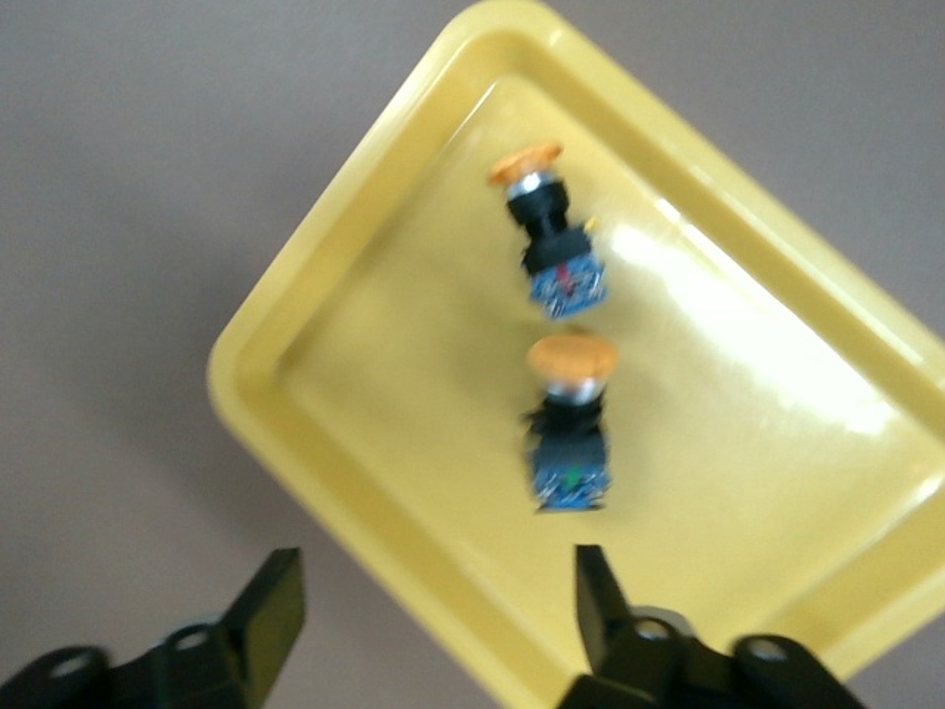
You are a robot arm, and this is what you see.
Q1. The yellow tray near (775, 412), relative to the gripper: left side or right side?
A1. Right

Q2. How far past the fingertips, in the pointing direction, is the yellow tray near (775, 412)?
A2. 110 millimetres

Q3. In this wrist-cam shot, should you move up or down to point straight at the yellow tray near (775, 412)?
A3. Up

